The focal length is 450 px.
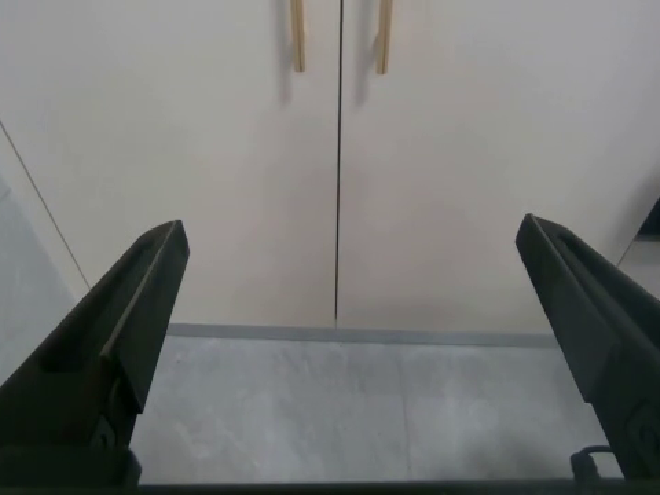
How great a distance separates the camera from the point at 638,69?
18.39 inches

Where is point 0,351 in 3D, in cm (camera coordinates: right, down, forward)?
(-44.1, 13.9, 58.3)

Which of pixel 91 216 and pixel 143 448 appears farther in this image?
pixel 143 448

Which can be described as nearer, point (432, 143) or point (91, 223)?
point (432, 143)

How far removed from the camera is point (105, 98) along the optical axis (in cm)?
50.0

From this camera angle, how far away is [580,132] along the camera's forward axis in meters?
0.52

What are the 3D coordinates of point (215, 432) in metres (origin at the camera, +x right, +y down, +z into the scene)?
(-0.194, 0.311, 0.741)

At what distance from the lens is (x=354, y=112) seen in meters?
0.51

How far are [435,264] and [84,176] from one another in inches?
19.46

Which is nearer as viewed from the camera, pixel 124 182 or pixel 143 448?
pixel 124 182

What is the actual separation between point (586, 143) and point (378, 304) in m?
0.37

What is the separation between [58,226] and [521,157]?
0.62 m

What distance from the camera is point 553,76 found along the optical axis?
18.67 inches

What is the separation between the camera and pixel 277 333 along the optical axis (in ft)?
2.81

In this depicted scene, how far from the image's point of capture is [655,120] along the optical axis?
503 mm

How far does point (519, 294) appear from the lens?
70.3cm

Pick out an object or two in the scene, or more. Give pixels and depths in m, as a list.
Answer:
- cupboard doors [475,165]: 0.549 m

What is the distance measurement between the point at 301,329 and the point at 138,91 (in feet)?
1.66
